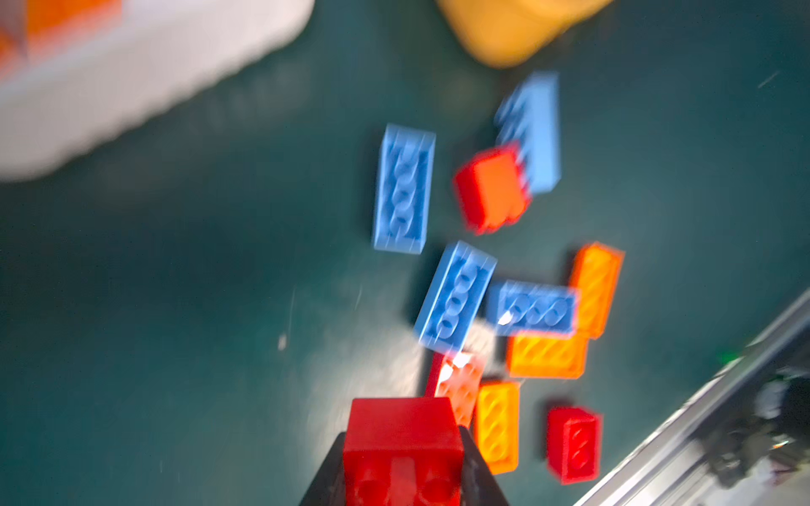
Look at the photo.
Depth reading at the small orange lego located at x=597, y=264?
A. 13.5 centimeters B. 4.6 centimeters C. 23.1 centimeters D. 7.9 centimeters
C.
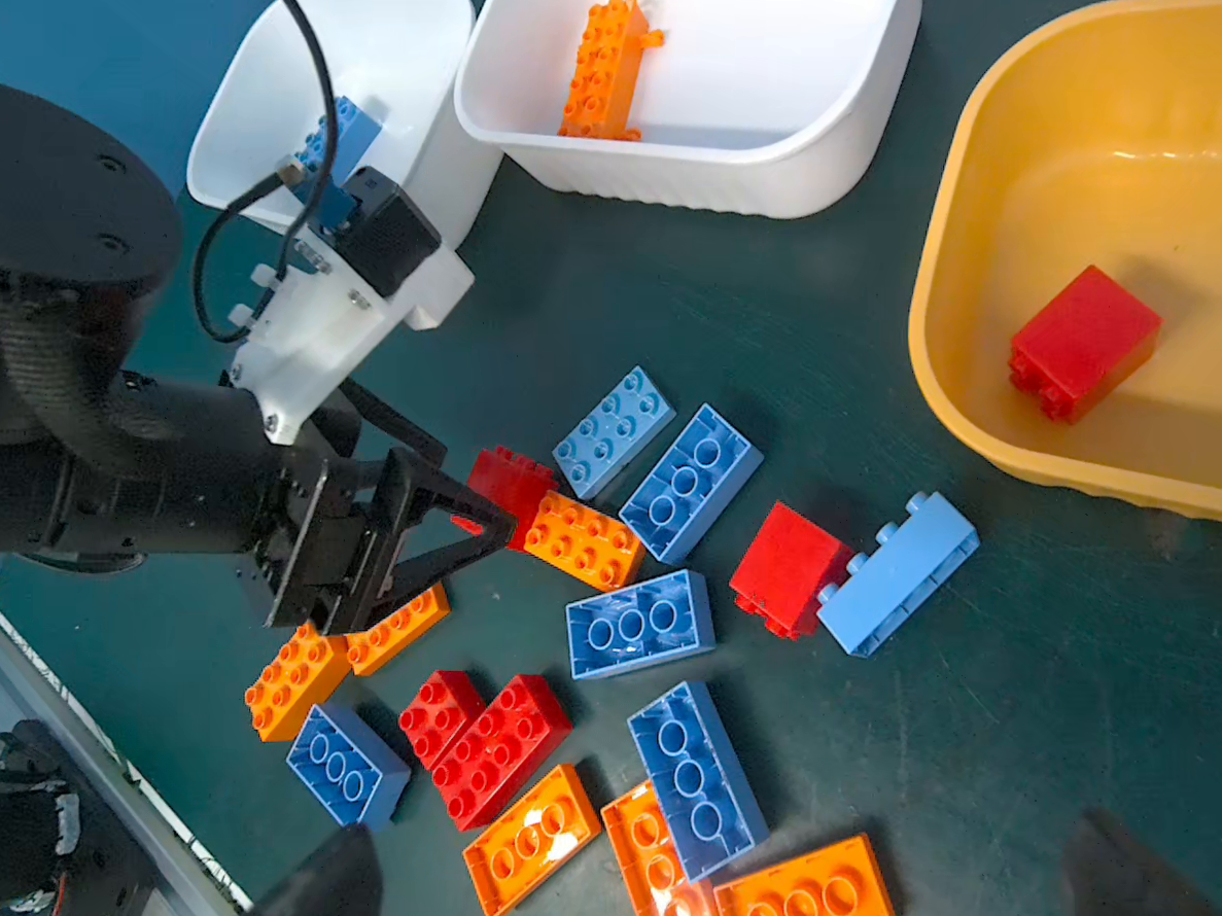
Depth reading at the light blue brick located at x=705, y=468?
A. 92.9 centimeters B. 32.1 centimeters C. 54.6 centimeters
B.
